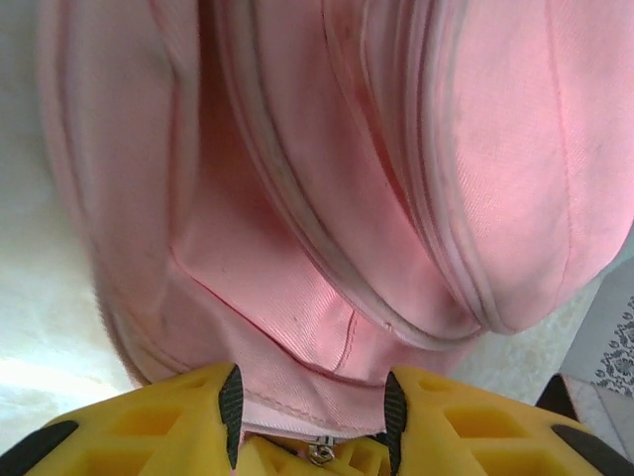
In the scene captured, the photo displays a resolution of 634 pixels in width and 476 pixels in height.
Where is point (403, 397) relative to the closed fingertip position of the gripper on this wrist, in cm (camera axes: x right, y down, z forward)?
(1.8, -0.3, -1.7)

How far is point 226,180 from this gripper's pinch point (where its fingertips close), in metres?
0.06

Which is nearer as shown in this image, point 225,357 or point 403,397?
point 403,397

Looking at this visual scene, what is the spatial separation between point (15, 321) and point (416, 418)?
12.3cm

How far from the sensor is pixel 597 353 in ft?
2.33

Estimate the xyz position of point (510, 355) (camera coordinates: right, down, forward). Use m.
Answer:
(0.238, 0.135, 0.459)

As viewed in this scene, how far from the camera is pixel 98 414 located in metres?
0.07

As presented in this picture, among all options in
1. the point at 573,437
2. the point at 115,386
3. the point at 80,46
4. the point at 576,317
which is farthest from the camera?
the point at 576,317

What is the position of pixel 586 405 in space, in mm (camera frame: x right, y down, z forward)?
(81, 48, 113)

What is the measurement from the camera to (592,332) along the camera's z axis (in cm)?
73.0

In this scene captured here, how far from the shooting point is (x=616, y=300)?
733 mm

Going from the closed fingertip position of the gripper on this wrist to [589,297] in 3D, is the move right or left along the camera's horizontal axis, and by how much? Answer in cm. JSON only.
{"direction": "right", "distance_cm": 48.1}

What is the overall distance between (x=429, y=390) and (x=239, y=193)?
0.223 ft

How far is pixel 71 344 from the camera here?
133mm

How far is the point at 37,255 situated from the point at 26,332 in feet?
0.09

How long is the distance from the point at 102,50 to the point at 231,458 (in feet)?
0.32

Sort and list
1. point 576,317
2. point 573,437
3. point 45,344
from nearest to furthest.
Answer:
point 573,437 < point 45,344 < point 576,317

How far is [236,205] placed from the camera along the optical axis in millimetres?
108

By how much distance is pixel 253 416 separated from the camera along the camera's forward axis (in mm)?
115

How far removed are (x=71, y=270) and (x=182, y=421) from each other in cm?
8.6

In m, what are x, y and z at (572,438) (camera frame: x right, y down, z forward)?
(0.041, 0.031, 0.060)

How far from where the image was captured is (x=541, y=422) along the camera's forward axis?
65mm

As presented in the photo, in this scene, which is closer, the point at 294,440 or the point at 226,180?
the point at 226,180

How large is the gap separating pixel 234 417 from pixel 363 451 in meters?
0.08

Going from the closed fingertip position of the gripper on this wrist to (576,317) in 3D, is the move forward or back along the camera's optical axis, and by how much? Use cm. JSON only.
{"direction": "forward", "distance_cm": 54.3}

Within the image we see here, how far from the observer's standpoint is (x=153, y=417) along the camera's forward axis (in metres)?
0.07
